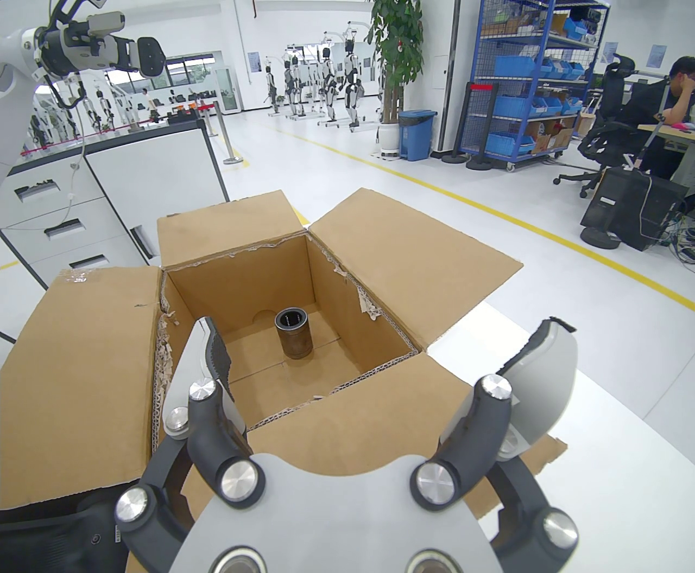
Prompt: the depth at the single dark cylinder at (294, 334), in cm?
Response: 40.2 cm

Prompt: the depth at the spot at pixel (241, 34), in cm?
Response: 429.8 cm

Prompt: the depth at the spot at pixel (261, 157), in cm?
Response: 373.0 cm

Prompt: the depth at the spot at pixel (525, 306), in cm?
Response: 136.1 cm

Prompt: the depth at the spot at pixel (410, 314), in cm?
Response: 26.4 cm

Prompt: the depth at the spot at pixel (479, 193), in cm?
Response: 254.9 cm

